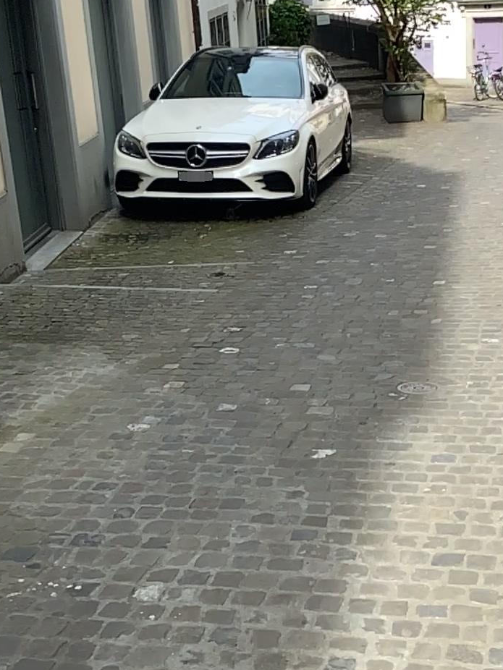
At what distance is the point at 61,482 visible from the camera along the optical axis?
410cm

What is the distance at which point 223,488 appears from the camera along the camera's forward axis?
13.0ft

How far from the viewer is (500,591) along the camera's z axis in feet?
10.3

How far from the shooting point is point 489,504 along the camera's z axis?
147 inches

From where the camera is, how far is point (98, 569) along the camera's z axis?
340 cm

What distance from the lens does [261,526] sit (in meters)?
3.65

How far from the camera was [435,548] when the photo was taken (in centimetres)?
344

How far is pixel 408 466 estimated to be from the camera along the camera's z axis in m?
4.09
